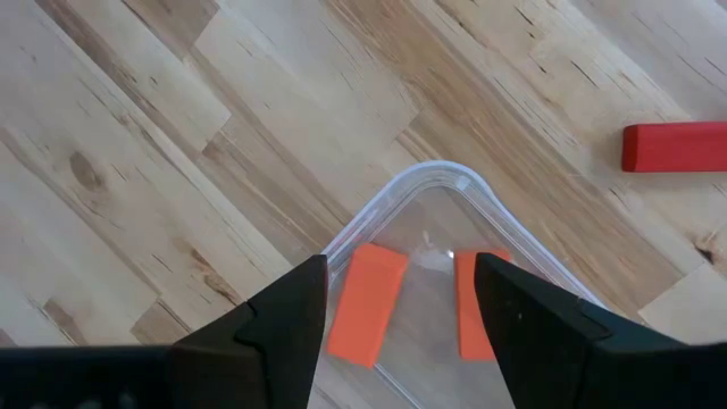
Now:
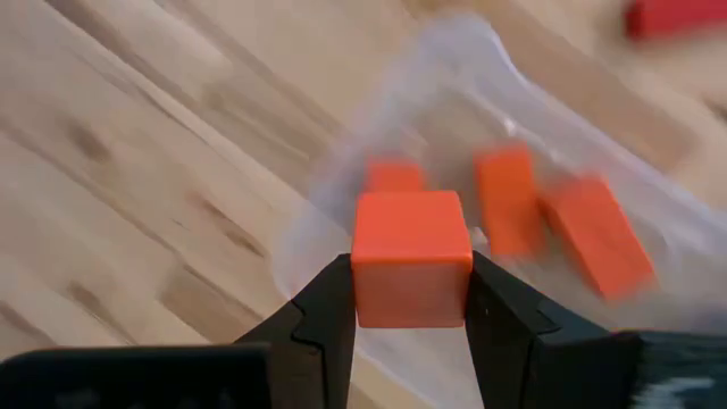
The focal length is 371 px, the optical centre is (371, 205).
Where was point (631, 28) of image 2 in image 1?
[628, 158]
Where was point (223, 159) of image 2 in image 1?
[213, 210]
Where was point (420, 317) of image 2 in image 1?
moved
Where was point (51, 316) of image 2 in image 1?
[25, 329]
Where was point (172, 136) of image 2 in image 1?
[167, 180]
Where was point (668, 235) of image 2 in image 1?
hidden
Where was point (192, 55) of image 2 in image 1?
[198, 105]
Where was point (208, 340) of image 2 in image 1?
hidden
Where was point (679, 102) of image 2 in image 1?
[666, 235]
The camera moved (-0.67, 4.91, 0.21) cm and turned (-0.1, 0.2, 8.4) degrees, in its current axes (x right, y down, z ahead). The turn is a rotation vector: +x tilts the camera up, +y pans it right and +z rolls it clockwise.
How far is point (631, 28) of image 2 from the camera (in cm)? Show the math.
Match in image 1: (628, 158)
Lens distortion: small
With the camera's turn undone = (628, 158) rotated by (0.1, -0.2, -8.4) degrees = (617, 121)
Disparity in y = 121 - 28 = 93 px
Pixels from centre = 121 - 205 = -84 px
Depth = (focal length * move down - pixels from centre * move ahead) / disparity = (371 * 4.91 - (-84) * 0.21) / 93 = (1821.61 - (-17.64)) / 93 = 1839.25 / 93 = 19.8 cm
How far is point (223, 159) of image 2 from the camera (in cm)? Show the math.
Match in image 1: (213, 210)
Lens distortion: small
With the camera's turn undone = (213, 210) rotated by (0.1, -0.2, -8.4) degrees = (214, 233)
Disparity in y = 233 - 159 = 74 px
Pixels from centre = 233 - 205 = 28 px
Depth = (focal length * move down - pixels from centre * move ahead) / disparity = (371 * 4.91 - 28 * 0.21) / 74 = (1821.61 - 5.88) / 74 = 1815.73 / 74 = 24.5 cm
